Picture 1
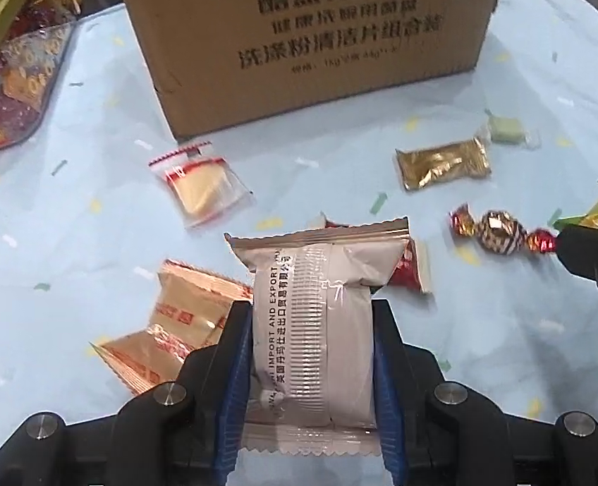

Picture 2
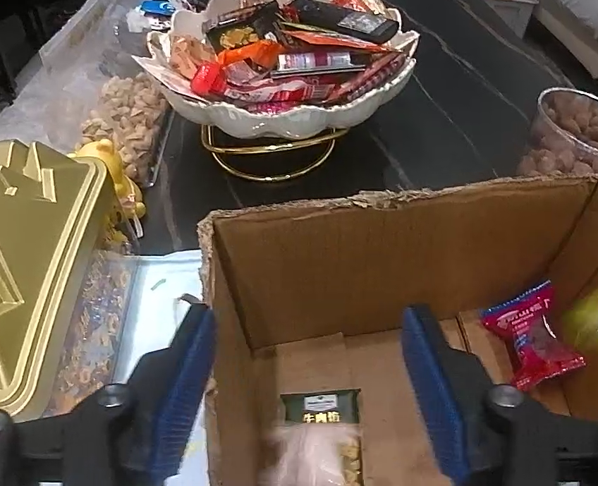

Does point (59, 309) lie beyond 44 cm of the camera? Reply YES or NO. NO
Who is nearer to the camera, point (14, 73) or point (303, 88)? Between point (303, 88) and point (14, 73), the nearer to the camera turns out to be point (303, 88).
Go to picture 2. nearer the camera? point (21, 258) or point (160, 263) Point (21, 258) and point (160, 263) differ in depth, and the closer of them is point (21, 258).
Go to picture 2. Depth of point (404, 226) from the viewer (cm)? Measured from the camera, point (404, 226) is 22.2 cm away.
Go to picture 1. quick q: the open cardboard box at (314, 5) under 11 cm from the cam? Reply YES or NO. NO
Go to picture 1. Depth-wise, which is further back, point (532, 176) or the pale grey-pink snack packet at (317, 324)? Given point (532, 176) and the pale grey-pink snack packet at (317, 324), the farther one from the lens is point (532, 176).
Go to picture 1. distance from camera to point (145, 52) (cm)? Point (145, 52) appears at a camera distance of 21.1 cm.
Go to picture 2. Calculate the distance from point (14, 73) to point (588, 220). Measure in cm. As the crow flies, point (14, 73) to point (588, 220) is 191.9 cm.
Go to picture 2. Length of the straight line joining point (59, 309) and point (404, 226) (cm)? The distance from point (59, 309) to point (404, 226) is 20.7 cm.
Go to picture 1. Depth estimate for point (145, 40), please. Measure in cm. Seen from the camera, point (145, 40) lies at a depth of 20.2 cm.
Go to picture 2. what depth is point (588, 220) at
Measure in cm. Point (588, 220) lies at roughly 23.2 cm from the camera.
